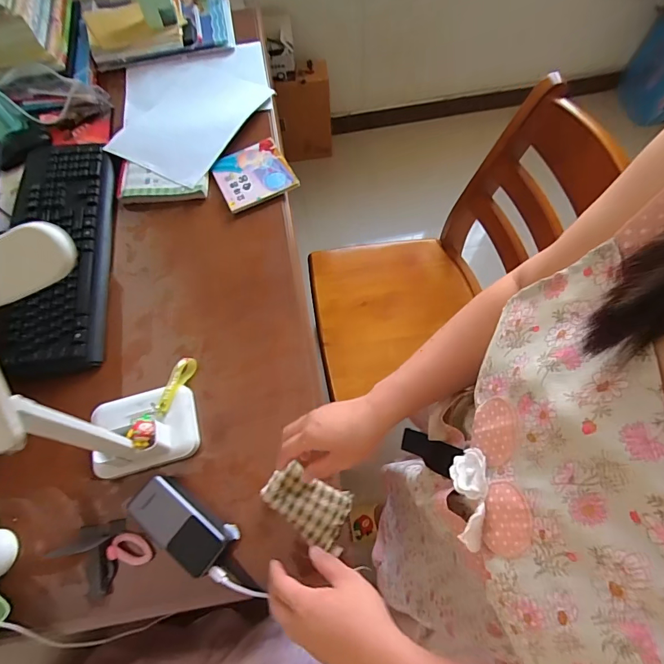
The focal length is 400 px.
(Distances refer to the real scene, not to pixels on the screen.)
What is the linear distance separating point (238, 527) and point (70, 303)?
17.43 inches

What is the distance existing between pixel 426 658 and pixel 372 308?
765 mm

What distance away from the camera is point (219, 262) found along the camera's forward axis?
0.70 metres

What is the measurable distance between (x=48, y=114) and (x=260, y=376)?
74.4cm

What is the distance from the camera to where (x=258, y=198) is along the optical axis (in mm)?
732

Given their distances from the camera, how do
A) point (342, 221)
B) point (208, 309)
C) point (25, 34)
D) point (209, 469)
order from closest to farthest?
point (209, 469)
point (208, 309)
point (25, 34)
point (342, 221)

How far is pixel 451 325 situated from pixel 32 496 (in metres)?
0.68

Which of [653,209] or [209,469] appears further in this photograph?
[209,469]

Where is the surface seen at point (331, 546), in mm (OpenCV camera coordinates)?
(0, 272, 504)

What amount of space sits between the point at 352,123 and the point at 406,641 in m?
1.91

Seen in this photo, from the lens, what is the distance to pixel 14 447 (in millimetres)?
319

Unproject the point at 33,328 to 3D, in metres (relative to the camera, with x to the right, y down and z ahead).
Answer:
(-0.472, -0.006, 0.629)

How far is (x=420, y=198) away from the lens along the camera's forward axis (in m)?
2.20

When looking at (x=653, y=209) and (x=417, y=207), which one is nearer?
(x=653, y=209)

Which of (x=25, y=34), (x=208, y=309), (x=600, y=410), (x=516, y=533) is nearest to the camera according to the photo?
(x=600, y=410)

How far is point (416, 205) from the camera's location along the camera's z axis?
88.78 inches

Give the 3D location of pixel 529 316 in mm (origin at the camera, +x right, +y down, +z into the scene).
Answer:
(140, -11, 282)

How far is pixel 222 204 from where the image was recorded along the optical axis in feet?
2.44

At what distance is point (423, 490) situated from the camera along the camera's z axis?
17.79 inches

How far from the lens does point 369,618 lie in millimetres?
340

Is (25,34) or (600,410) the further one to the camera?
(25,34)

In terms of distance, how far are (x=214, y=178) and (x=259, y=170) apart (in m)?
0.09

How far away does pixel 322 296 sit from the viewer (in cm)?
102.2
